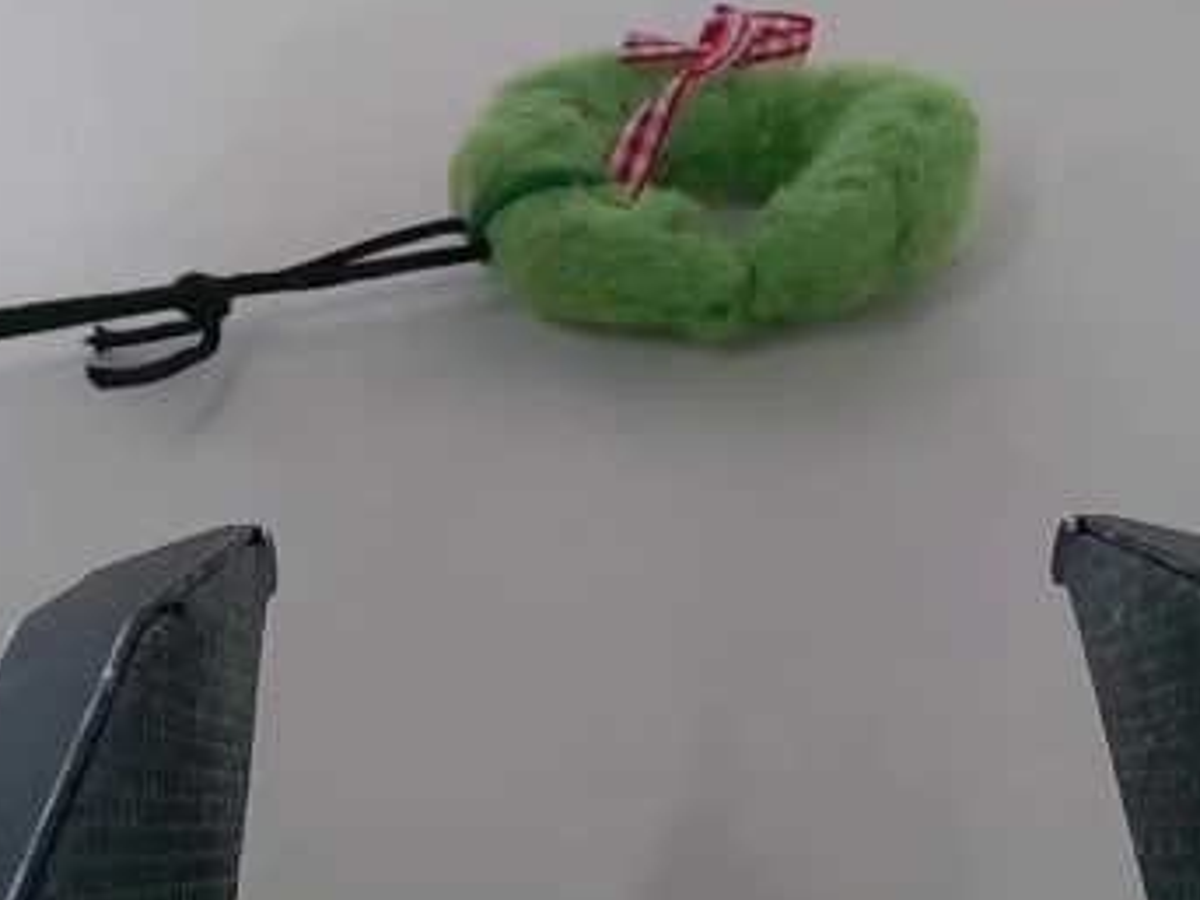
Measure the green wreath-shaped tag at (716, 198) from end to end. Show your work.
Real size ≈ 7.6 cm
Edges: (451, 185), (965, 212)
Size in pixels = √((965 − 451)² + (212 − 185)²) = 515 px
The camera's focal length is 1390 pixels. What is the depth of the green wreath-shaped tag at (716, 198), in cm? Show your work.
Depth = focal length × real size / size in pixels = 1390 × 7.6 / 515 = 20.5 cm
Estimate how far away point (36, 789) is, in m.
0.065
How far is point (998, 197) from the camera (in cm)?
22.1
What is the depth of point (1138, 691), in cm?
9.2
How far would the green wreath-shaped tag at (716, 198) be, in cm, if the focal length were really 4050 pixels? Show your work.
Depth = focal length × real size / size in pixels = 4050 × 7.6 / 515 = 59.8 cm
